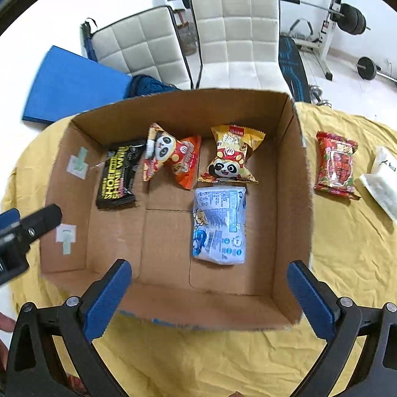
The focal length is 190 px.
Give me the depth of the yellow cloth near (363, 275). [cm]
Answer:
It's 19.7 centimeters away.
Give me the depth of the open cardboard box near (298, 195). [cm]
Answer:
It's 17.0 centimeters away.
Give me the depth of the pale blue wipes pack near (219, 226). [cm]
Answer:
It's 21.6 centimeters away.
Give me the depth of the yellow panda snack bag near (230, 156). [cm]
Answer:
It's 22.9 centimeters away.
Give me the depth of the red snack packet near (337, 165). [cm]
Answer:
It's 23.3 centimeters away.
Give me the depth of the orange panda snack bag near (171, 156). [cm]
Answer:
It's 23.6 centimeters away.
